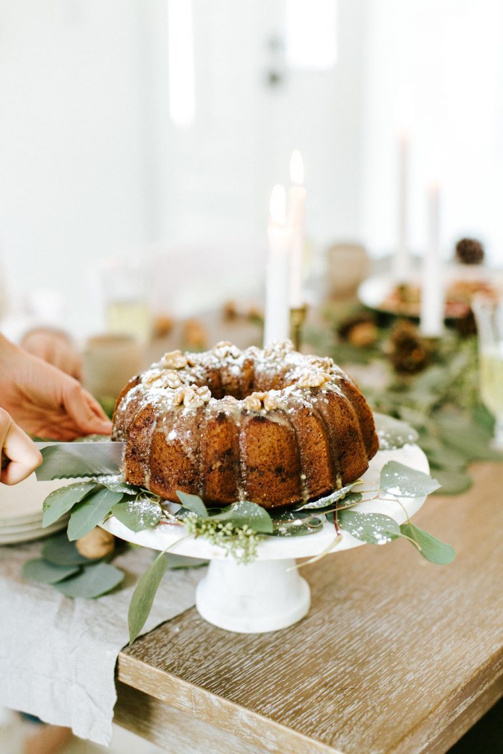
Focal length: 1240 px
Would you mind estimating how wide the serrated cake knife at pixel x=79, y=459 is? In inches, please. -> 1.2 inches
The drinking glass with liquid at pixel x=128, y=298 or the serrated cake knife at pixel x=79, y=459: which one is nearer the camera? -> the serrated cake knife
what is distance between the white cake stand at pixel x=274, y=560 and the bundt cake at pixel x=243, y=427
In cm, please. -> 14.9 centimetres
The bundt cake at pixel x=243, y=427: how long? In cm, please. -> 21.8 centimetres
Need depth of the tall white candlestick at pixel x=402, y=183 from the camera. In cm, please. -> 195.1 centimetres
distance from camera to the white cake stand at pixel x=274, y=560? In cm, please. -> 110.0 centimetres
